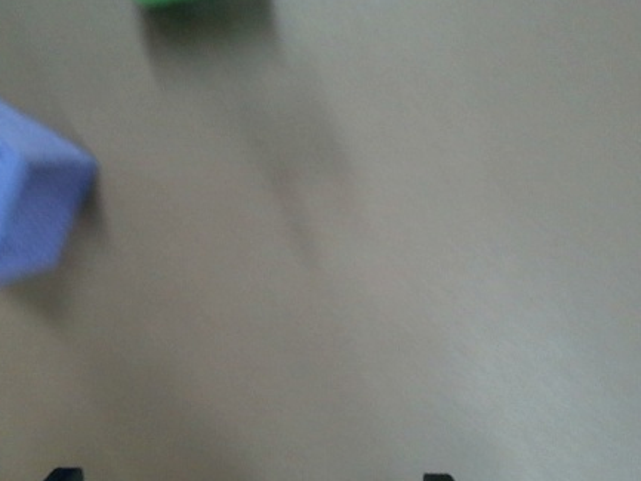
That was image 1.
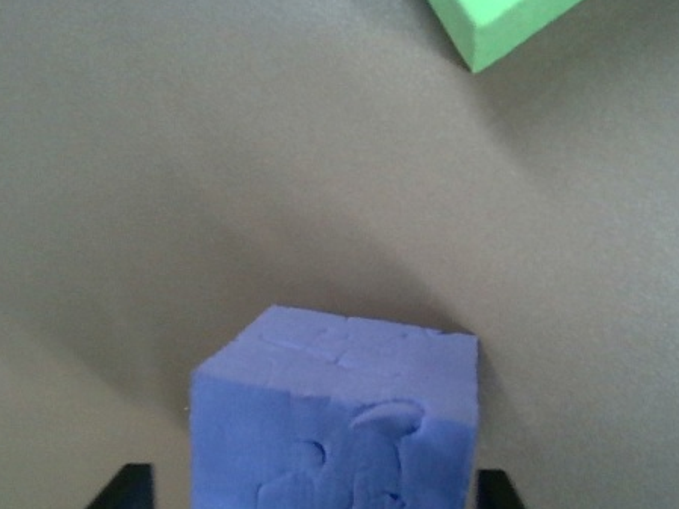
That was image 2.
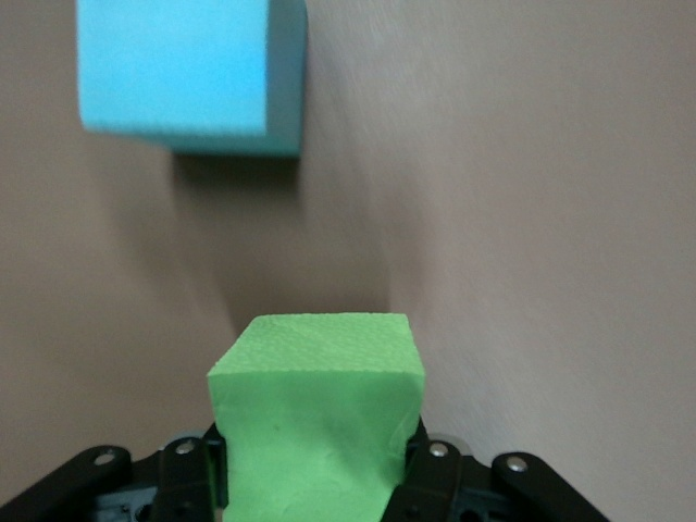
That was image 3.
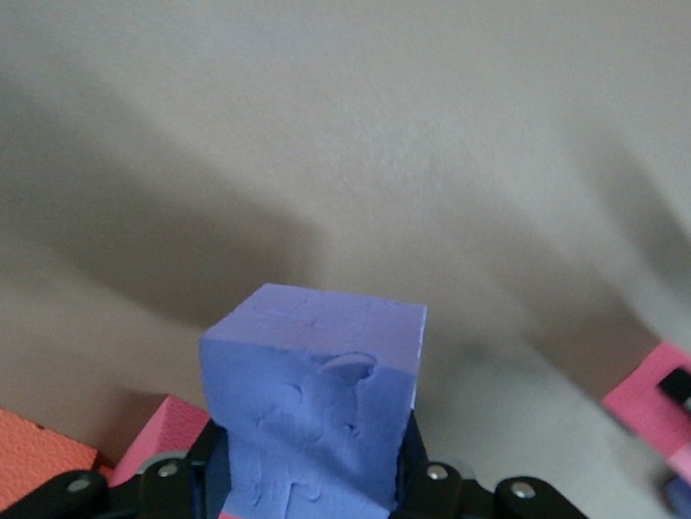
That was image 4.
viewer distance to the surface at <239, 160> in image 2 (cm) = 17.6
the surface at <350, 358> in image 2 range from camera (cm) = 14.6
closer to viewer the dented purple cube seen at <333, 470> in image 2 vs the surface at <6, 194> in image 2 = dented purple cube seen at <333, 470> in image 2
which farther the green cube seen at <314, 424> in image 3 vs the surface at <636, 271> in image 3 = surface at <636, 271> in image 3
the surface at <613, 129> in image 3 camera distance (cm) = 17.4
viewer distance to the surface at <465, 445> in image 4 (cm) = 30.9
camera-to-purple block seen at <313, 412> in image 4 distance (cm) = 12.7
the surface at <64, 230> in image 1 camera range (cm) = 27.6
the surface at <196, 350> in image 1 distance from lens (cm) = 28.4
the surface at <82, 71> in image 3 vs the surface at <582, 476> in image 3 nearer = surface at <82, 71> in image 3
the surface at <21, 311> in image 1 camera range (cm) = 28.6
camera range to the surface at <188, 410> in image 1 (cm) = 28.9
